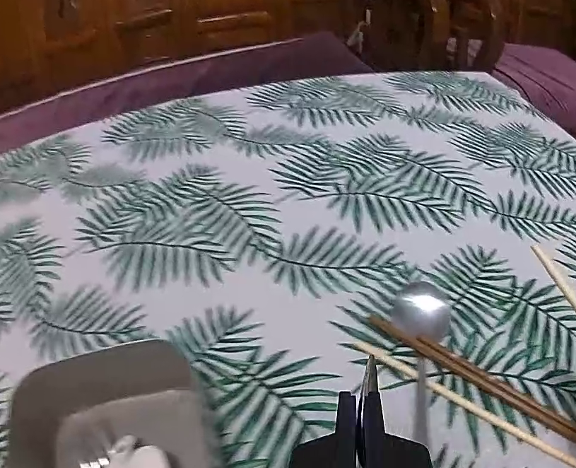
Query: Point [541, 37] farther than point [323, 462] by?
Result: about 115.7 cm
Query: what's the real distance point [541, 37] to point [323, 462]
Result: about 163.6 cm
Query: Which one is closer to the lens, point [271, 25] or point [280, 244], in this image?
Result: point [280, 244]
Query: Please estimate how far point [447, 76] lies from point [271, 25].
Result: about 67.2 cm
Query: How far away does point [447, 76] sit from the point where this was shot?
Result: about 66.3 cm
Query: which is nearer, point [529, 307] or point [537, 1]
Result: point [529, 307]
